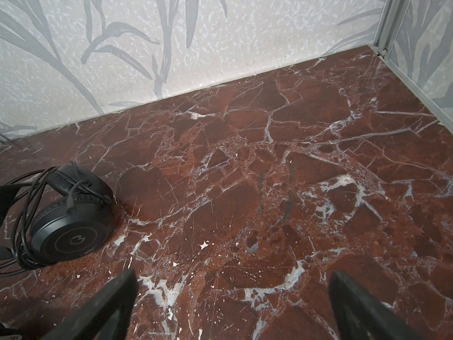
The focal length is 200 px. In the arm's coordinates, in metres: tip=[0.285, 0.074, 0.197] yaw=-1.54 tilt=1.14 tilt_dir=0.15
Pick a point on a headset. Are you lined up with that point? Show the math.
Headset: at (68, 230)
Where the gripper would land if lowered straight down: (268, 309)
Offset right in the picture ≈ -0.264 m
Offset up in the picture ≈ 0.090 m
Picture right, in the arm's axes = (cos(yaw), sin(yaw)) = (cos(-1.54), sin(-1.54)) = (0.031, -1.000)
Picture up, in the arm's axes = (-sin(yaw), cos(yaw)) = (1.000, 0.031)
Move = offset right × picture right + offset up × picture up = -0.264 × (0.031, -1.000) + 0.090 × (1.000, 0.031) = (0.082, 0.267) m
Goal = tip + move = (0.285, 0.074) + (0.082, 0.267) = (0.367, 0.341) m
Length of the move = √(0.082² + 0.267²) = 0.279 m
Lined up (within 0.02 m)? 0.279 ≥ 0.02, so no
